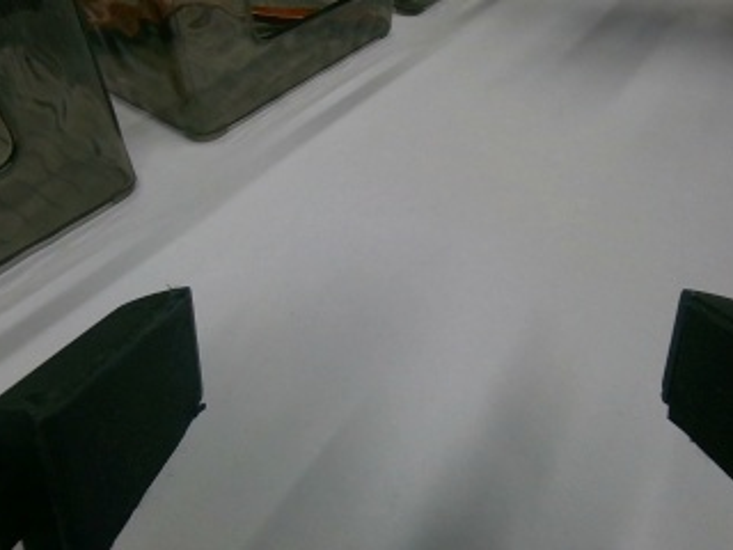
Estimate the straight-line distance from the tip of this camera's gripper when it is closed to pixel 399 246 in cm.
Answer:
7.4

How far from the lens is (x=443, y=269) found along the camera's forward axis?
178mm

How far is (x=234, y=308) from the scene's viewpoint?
0.163 meters

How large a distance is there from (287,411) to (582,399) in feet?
0.287

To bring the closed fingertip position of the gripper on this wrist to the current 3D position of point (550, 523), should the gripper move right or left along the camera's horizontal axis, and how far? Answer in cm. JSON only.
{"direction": "right", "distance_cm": 3.2}

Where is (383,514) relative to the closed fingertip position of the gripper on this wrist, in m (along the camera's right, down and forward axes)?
(-0.010, 0.052, 0.010)

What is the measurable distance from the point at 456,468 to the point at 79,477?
0.095 metres

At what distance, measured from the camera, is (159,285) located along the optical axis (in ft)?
0.550

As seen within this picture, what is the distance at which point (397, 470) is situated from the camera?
13.0 centimetres

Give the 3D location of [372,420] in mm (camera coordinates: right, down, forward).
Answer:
(2, 41, 139)

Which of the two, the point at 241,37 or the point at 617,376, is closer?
the point at 617,376

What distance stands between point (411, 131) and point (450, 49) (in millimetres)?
93

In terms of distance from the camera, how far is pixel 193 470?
0.421ft

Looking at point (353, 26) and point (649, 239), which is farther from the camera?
point (353, 26)

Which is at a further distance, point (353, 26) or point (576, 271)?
point (353, 26)

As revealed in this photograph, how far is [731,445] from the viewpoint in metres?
0.073

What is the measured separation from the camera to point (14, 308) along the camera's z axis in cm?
15.9

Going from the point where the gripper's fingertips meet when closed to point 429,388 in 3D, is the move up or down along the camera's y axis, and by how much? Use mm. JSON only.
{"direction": "down", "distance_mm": 26}

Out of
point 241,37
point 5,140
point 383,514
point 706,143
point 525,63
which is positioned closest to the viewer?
point 383,514

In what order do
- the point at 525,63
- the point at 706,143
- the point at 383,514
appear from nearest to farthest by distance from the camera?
the point at 383,514
the point at 706,143
the point at 525,63

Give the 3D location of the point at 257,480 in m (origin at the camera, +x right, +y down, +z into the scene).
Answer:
(-0.028, 0.052, 0.127)

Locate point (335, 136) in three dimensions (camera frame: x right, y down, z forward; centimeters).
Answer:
(-1.4, -6.3, 22.7)

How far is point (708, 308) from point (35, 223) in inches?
7.44

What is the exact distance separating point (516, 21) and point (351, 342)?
10.70 inches

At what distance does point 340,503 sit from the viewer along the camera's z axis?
0.125 metres

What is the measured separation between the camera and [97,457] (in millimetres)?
67

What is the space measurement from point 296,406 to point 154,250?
0.263 ft
